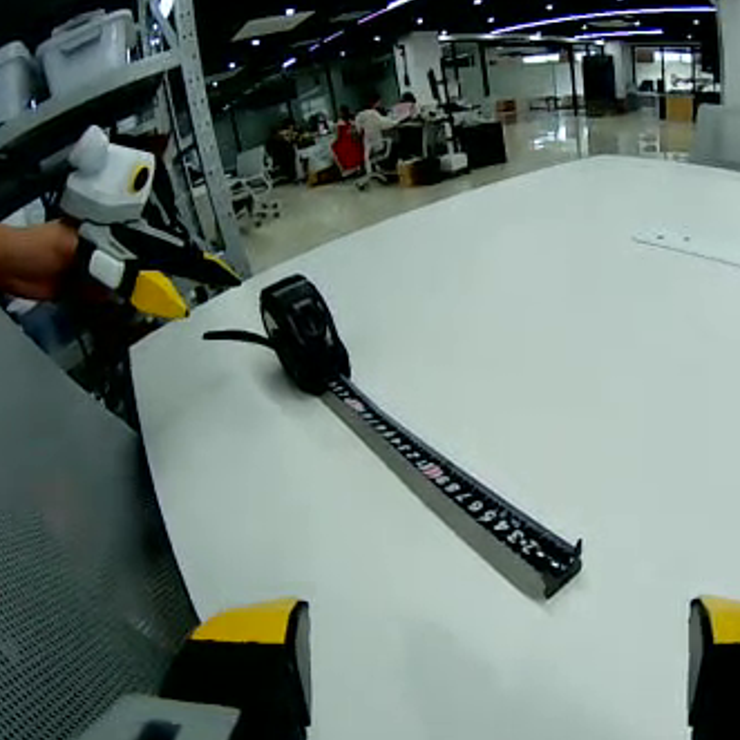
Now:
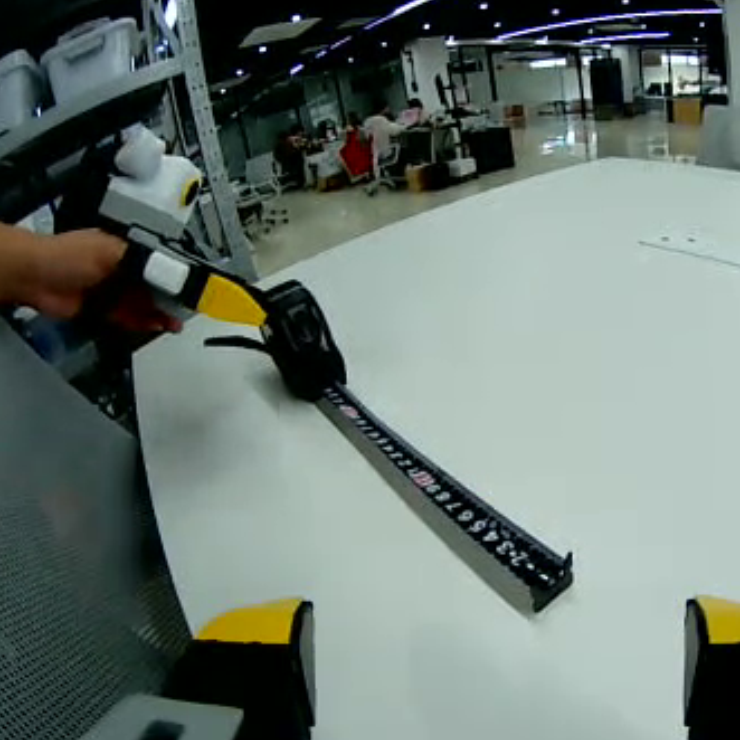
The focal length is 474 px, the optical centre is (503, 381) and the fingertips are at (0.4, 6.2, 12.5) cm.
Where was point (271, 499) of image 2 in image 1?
[276, 492]
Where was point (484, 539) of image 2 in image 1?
[494, 528]
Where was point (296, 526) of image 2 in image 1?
[303, 518]
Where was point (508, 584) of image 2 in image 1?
[519, 571]
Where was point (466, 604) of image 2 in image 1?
[473, 593]
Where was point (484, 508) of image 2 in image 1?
[493, 498]
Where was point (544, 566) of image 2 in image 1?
[554, 554]
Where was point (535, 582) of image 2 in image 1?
[546, 569]
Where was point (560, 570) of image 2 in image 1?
[570, 557]
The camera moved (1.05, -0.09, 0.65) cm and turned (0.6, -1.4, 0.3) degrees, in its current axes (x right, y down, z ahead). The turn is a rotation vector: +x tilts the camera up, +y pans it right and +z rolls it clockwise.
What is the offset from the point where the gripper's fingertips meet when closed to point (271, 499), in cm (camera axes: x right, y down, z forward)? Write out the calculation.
In image 1: (276, 492)
Lens distortion: too large to triangulate
Estimated depth ~ 27.0 cm
Right of the camera ~ -14.8 cm
Down from the camera ~ 7.5 cm
Offset = (right, down, depth) - fingertips = (-14.8, 7.5, 27.0) - (0.4, 6.2, 12.5) = (-15.2, 1.3, 14.5) cm
Between the fingers? no
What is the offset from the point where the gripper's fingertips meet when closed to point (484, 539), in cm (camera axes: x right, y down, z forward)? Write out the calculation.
In image 1: (494, 528)
Lens distortion: too large to triangulate
Estimated depth ~ 21.8 cm
Right of the camera ~ -0.9 cm
Down from the camera ~ 7.6 cm
Offset = (right, down, depth) - fingertips = (-0.9, 7.6, 21.8) - (0.4, 6.2, 12.5) = (-1.3, 1.4, 9.3) cm
Between the fingers? no
